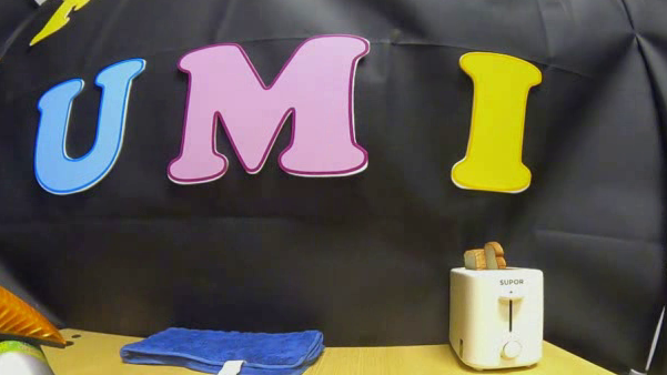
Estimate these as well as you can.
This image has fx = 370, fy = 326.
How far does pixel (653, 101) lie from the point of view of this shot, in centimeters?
47.7cm.
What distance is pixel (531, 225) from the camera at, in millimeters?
It's 597mm away.
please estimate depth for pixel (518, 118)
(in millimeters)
Maybe 588mm.
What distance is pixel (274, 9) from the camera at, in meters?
Close to 0.654m.
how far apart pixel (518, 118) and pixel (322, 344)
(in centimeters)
61.1cm
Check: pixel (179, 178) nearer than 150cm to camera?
yes
